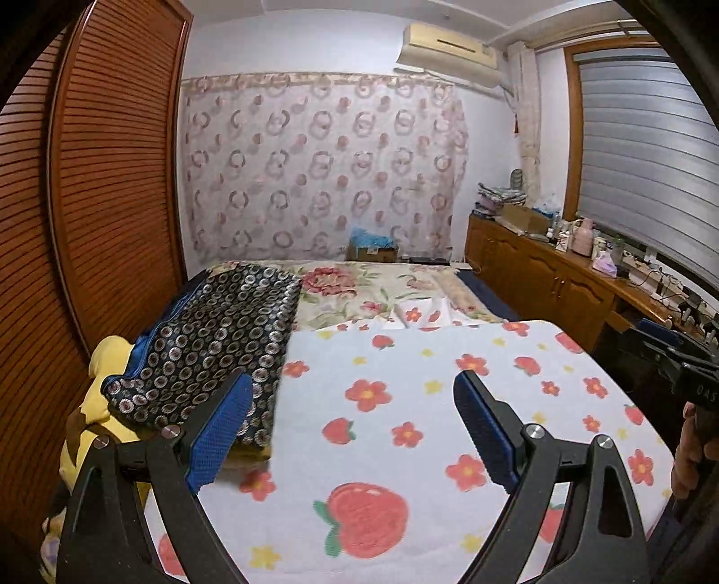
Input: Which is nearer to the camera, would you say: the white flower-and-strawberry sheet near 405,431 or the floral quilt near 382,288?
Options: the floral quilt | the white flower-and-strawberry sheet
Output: the white flower-and-strawberry sheet
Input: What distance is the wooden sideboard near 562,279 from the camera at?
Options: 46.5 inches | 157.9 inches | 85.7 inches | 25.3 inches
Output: 46.5 inches
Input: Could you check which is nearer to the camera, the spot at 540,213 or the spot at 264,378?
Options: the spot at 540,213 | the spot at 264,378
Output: the spot at 264,378
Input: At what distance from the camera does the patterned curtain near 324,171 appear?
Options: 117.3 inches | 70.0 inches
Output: 70.0 inches
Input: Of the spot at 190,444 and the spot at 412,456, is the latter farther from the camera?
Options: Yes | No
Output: Yes
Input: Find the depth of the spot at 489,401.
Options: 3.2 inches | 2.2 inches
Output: 3.2 inches
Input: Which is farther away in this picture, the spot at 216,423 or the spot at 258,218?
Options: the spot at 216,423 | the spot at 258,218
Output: the spot at 258,218
